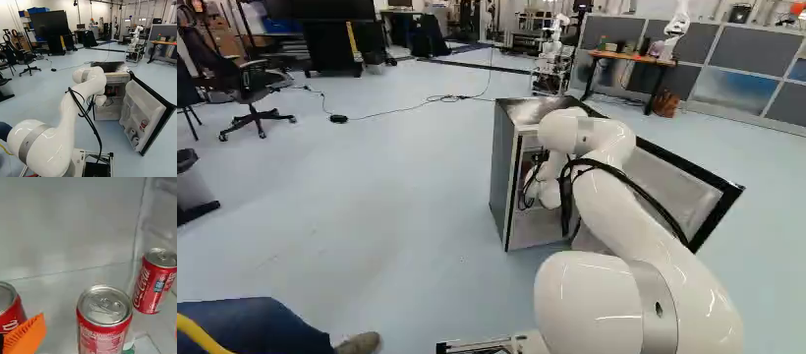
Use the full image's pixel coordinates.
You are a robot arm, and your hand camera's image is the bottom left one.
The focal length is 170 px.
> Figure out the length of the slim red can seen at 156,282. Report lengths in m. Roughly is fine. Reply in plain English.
The overall length of the slim red can seen at 156,282 works out to 0.11 meters.
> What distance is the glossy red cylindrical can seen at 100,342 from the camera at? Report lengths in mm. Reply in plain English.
The glossy red cylindrical can seen at 100,342 sits 157 millimeters from the camera.
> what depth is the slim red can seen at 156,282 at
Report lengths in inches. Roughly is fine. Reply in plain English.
The range from the camera to the slim red can seen at 156,282 is 10 inches.
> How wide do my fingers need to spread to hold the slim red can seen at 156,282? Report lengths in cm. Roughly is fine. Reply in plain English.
Side to side, the width of the slim red can seen at 156,282 is about 5 centimeters.
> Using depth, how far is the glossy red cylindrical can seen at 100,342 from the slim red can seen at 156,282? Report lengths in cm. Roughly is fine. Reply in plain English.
In the real scene, the glossy red cylindrical can seen at 100,342 and the slim red can seen at 156,282 are separated by 13 centimeters, point to point.
